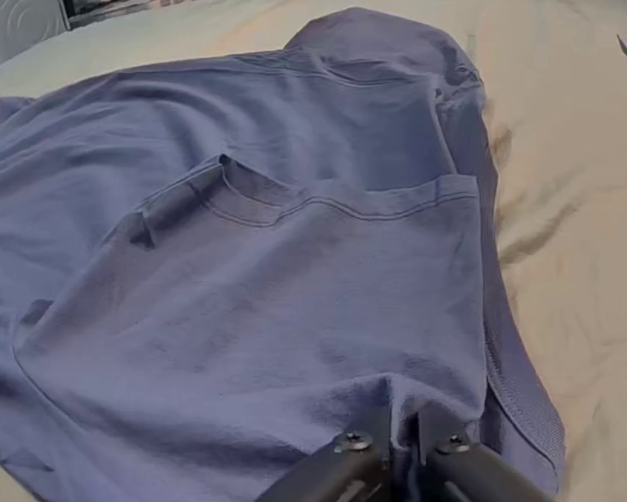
Which one is less deep in the scene, the spot at pixel [556, 464] or the spot at pixel [393, 321]? Use a full sentence. Looking at the spot at pixel [556, 464] and the spot at pixel [393, 321], what sits nearer the lens is the spot at pixel [556, 464].
Who is nearer to the camera, the spot at pixel [41, 181] or the spot at pixel [600, 292]? Use a full sentence. Of the spot at pixel [41, 181] and the spot at pixel [600, 292], the one in front from the camera's view is the spot at pixel [600, 292].
Find the distance between the spot at pixel [244, 465] and the camera. Use a full sentence. From where the picture was taken, the spot at pixel [244, 465] is about 131 mm away.
What is the distance between the camera and the spot at pixel [116, 266]? Use a full sentence. The range from the camera to the spot at pixel [116, 266] is 199 mm.
How far away does the spot at pixel [487, 55] sit from the point where this was shot? Use a full sentence. The estimated depth of the spot at pixel [487, 55] from the camera is 398 mm.
Please determine how far apart the spot at pixel [116, 266] and the spot at pixel [556, 464] are. Use a full sentence. The spot at pixel [116, 266] and the spot at pixel [556, 464] are 207 mm apart.
